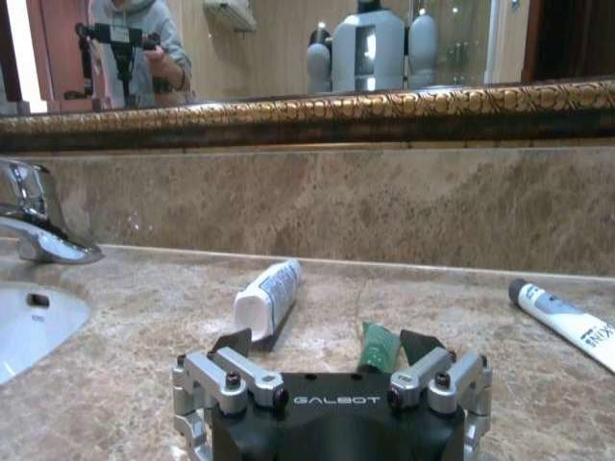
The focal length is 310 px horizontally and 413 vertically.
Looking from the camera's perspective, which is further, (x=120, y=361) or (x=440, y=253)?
(x=440, y=253)

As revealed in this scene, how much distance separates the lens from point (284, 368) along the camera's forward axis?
0.253 metres

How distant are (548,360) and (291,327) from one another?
22.0 cm

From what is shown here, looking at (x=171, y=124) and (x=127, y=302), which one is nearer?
(x=127, y=302)

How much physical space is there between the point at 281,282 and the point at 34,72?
258.9cm

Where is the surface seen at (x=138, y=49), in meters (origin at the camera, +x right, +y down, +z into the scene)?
(-0.768, -0.637, 1.399)

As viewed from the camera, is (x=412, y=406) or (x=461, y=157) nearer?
(x=412, y=406)

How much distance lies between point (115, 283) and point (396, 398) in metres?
0.411

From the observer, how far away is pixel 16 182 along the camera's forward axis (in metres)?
0.461

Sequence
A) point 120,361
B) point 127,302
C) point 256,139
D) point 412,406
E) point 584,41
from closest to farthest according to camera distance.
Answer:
point 412,406 → point 120,361 → point 127,302 → point 256,139 → point 584,41

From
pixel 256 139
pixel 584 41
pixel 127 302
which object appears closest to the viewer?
pixel 127 302

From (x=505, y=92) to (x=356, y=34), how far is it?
0.936m

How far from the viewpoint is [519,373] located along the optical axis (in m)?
0.240

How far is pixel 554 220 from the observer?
38.9 centimetres

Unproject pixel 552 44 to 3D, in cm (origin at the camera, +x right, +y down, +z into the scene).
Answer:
(100.3, -60.0, 128.1)

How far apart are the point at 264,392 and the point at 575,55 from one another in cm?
162.0

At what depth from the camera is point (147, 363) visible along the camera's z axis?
10.39 inches

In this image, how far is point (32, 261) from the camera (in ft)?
1.640

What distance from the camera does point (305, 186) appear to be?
46.0 centimetres

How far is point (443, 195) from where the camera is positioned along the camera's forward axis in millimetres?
416

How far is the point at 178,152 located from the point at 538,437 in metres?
0.515

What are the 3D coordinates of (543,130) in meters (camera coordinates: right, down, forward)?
(0.284, -0.098, 0.376)

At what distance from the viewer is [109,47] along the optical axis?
4.378 ft
